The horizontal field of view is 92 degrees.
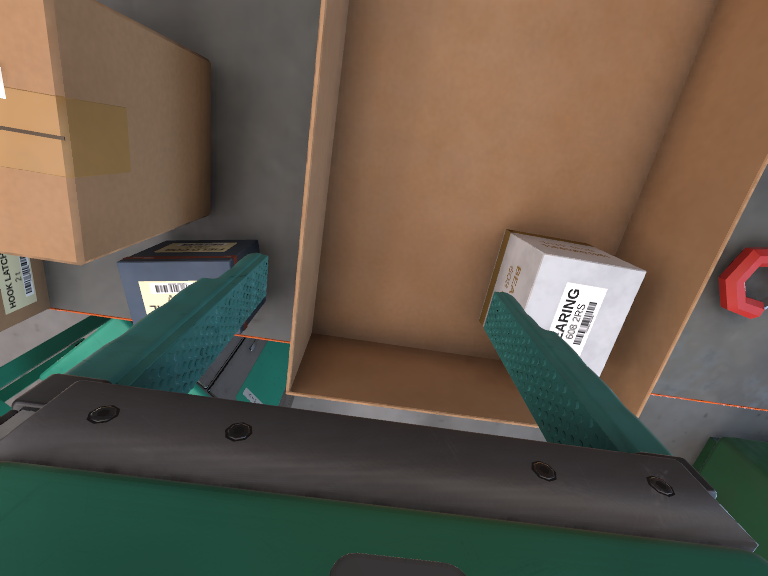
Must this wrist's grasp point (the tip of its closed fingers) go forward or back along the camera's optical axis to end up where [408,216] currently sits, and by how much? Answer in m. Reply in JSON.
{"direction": "forward", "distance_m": 0.221}

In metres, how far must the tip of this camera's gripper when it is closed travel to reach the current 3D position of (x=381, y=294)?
0.255

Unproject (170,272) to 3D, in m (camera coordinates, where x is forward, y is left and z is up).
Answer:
(0.361, 0.209, 0.015)

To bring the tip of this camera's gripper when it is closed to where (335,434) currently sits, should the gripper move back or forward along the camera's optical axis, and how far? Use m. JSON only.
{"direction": "back", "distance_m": 0.137}

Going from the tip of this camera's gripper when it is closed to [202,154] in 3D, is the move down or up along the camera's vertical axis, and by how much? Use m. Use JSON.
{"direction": "up", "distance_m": 0.142}

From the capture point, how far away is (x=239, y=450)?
0.064 meters

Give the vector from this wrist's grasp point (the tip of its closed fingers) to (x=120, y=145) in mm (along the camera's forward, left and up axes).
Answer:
(53, 185, 104)

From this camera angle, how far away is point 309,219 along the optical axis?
1.053ft

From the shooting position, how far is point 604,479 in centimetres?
7.2

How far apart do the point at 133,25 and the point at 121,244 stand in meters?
0.153

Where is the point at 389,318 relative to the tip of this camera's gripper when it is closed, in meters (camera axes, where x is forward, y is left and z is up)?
(0.267, -0.009, -0.036)

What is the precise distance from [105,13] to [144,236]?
0.152 meters

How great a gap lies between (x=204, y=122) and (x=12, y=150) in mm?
188

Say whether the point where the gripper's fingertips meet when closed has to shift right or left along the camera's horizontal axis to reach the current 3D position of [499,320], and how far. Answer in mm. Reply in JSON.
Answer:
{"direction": "right", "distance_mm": 63}

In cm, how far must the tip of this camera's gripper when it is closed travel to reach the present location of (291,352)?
17.3

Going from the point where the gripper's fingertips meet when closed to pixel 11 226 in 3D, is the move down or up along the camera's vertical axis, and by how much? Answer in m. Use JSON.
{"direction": "up", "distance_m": 0.042}

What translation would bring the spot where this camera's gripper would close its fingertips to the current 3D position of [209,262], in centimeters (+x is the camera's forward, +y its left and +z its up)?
(14.9, 16.7, 2.8)

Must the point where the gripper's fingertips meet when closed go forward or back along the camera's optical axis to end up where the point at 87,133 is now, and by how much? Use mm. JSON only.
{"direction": "forward", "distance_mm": 22}

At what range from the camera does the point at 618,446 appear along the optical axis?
0.327ft

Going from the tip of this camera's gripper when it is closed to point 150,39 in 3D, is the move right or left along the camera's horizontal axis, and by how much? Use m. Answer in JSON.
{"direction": "left", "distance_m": 0.173}
